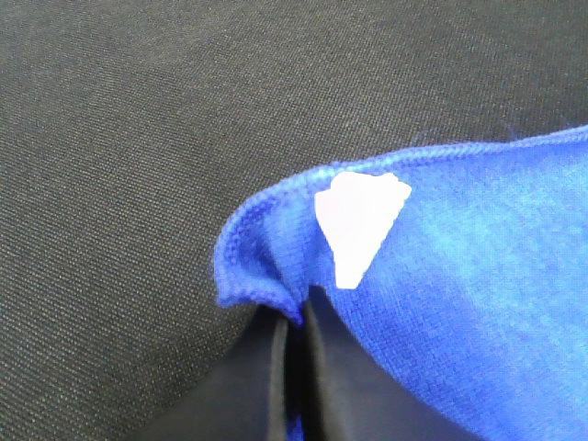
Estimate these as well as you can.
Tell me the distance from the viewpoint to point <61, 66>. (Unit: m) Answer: 0.282 meters
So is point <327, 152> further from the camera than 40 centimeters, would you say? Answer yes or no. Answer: no
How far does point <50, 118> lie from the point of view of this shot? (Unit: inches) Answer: 10.1 inches
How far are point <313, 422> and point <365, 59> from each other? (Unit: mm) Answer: 221 millimeters
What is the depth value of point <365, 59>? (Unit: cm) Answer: 26.1 centimeters
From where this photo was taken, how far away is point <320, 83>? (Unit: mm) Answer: 255 millimeters
